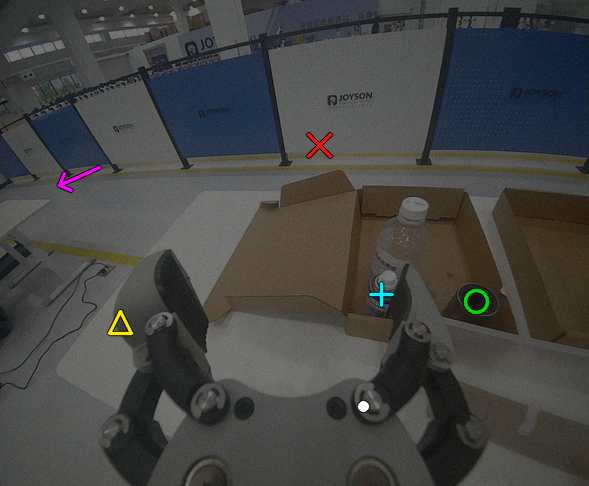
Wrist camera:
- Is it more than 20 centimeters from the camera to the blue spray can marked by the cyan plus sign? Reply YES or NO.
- YES
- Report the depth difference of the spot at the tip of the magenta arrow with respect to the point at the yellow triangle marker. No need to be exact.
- about 333 centimeters
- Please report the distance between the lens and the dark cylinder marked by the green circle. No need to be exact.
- about 29 centimeters
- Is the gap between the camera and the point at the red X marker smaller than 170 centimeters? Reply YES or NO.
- NO
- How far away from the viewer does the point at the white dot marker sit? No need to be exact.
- about 6 centimeters
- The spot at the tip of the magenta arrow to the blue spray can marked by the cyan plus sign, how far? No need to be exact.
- about 519 centimeters
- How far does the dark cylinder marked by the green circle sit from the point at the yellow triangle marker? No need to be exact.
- about 38 centimeters
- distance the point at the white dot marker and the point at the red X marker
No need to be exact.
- about 262 centimeters
